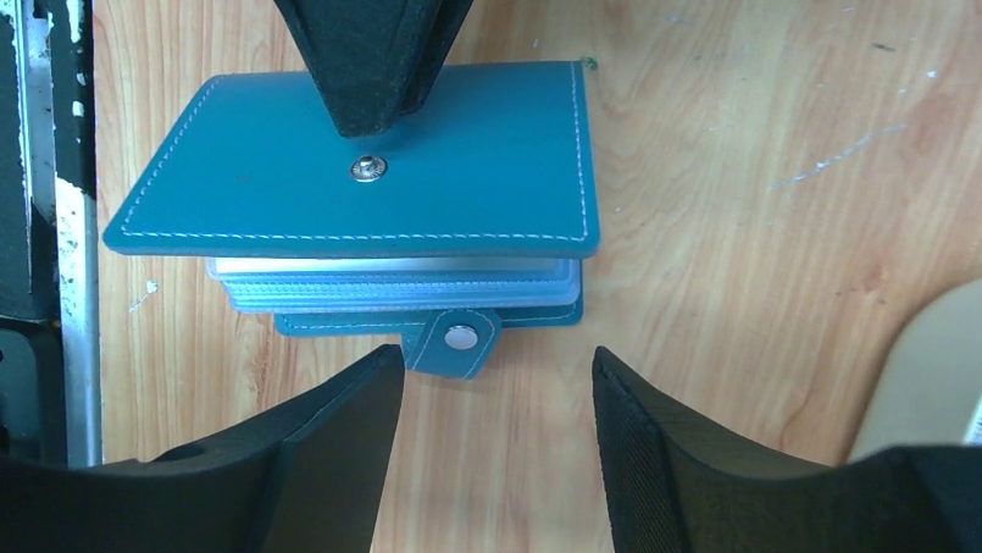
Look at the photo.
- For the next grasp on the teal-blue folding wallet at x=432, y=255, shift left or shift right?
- Left.
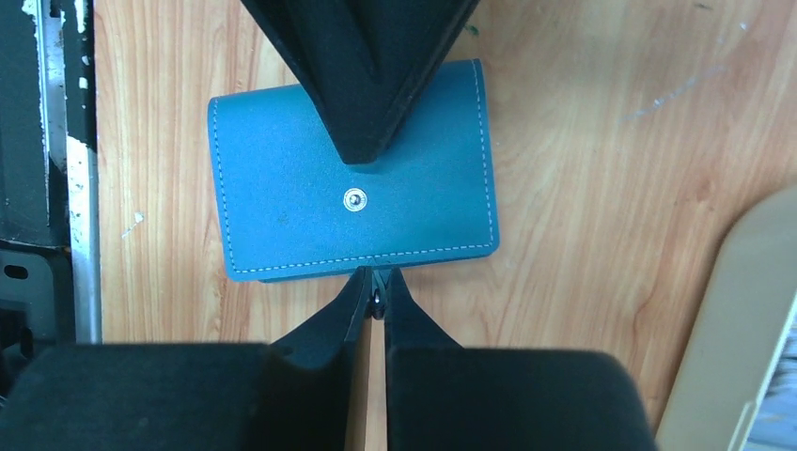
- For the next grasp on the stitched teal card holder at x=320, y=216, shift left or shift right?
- Left.
